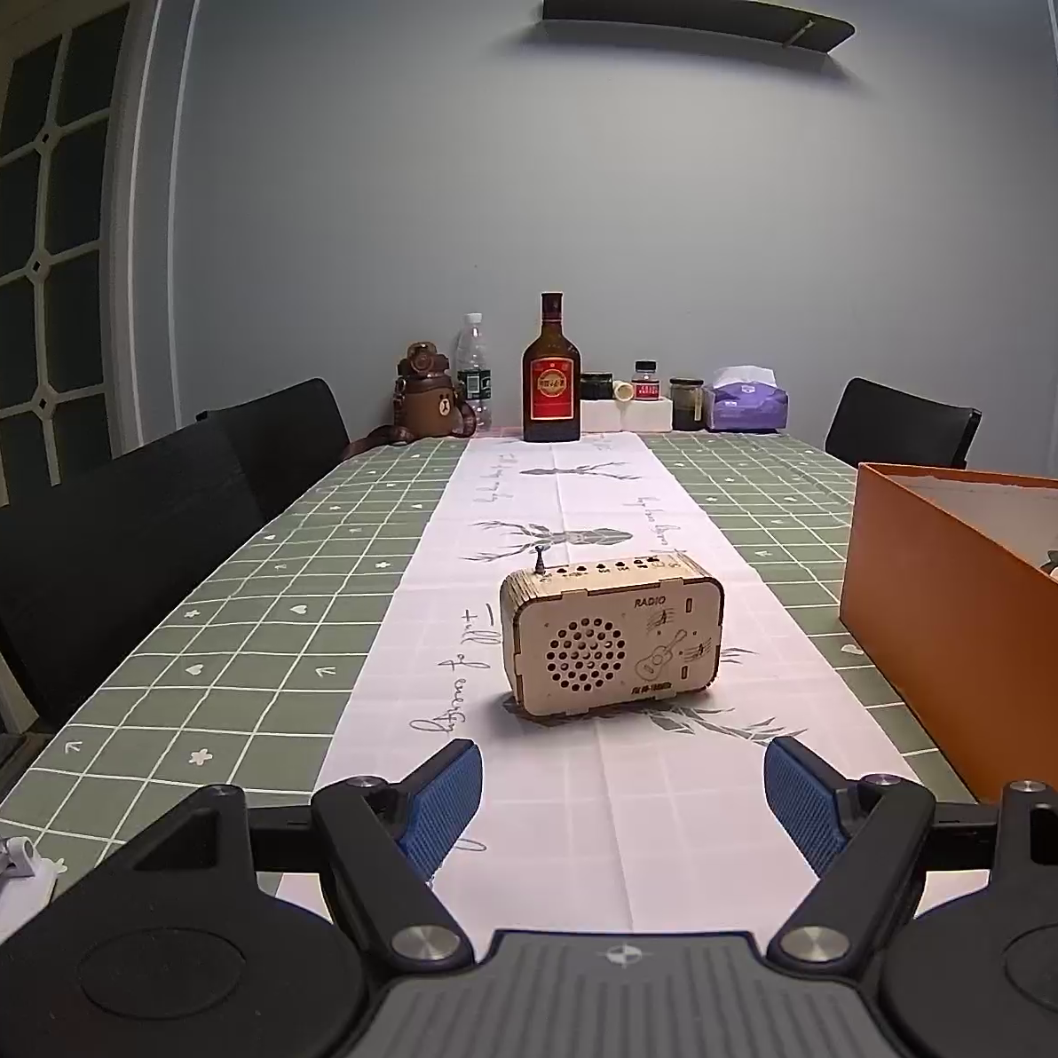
If someone denied that the brown bottle seen at (553, 362) is nearer the camera than the wooden radio, would they be right or wrong? right
First claim: the wooden radio is not nearer the camera than the purple tissue pack. Second claim: the purple tissue pack is not nearer the camera than the wooden radio. Which is mistaken, the first claim or the second claim? the first claim
The purple tissue pack would end up on which side, left or right, if the picture were turned through 180°? left
After mirroring the image left-to-right, would the brown bottle seen at (553, 362) sit to the right or left of the purple tissue pack? right
